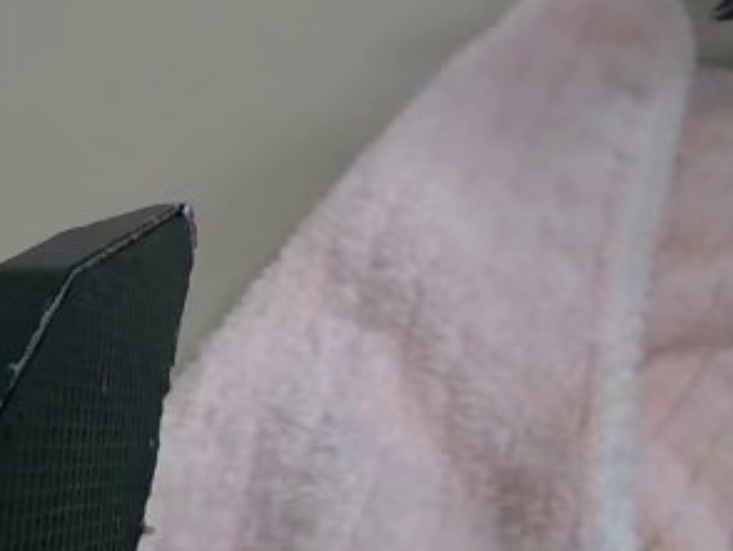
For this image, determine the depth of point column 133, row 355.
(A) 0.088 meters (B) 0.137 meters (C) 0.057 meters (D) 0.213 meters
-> (A) 0.088 meters
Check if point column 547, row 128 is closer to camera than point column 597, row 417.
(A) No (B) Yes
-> (A) No
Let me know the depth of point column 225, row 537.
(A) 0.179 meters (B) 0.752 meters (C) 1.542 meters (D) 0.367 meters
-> (A) 0.179 meters
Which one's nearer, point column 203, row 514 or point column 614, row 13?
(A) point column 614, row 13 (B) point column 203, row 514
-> (B) point column 203, row 514
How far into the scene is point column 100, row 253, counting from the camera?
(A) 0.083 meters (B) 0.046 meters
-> (A) 0.083 meters
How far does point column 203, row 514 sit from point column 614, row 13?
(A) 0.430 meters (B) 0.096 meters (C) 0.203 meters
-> (C) 0.203 meters
